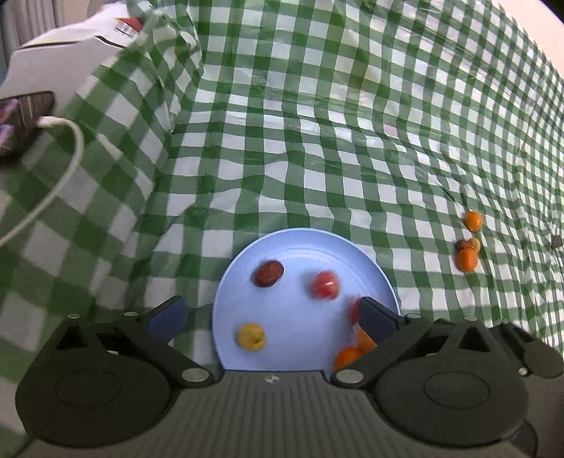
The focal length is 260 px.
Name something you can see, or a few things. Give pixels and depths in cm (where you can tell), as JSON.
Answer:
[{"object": "yellow fruit", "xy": [250, 336], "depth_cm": 22.1}, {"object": "white cable", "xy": [60, 183]}, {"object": "dark red date", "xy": [269, 273], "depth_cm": 25.7}, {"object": "wrapped red fruit", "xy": [325, 284], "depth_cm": 25.7}, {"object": "light blue plate", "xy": [300, 243], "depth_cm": 28.5}, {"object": "phone", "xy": [25, 123]}]

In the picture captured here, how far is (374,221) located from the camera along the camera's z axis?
347mm

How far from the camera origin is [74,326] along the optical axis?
0.07 meters

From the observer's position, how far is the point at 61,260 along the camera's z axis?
0.14 m

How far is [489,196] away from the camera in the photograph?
45.1cm

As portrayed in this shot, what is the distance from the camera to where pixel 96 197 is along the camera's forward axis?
18.3cm

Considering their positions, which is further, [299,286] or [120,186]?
[299,286]

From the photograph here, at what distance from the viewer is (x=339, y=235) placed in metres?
0.32

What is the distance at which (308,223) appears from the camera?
315 mm

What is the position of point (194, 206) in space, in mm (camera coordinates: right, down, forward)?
(-90, -32, 287)

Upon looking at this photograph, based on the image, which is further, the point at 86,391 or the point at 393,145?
the point at 393,145

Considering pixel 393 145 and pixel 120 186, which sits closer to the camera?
pixel 120 186

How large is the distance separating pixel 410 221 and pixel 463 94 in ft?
1.31

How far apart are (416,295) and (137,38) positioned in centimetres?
45.1

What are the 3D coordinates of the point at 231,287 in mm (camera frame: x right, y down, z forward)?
(-40, 49, 243)

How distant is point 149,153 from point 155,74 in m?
0.11

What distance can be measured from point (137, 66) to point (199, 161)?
0.502ft

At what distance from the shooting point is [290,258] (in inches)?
11.10
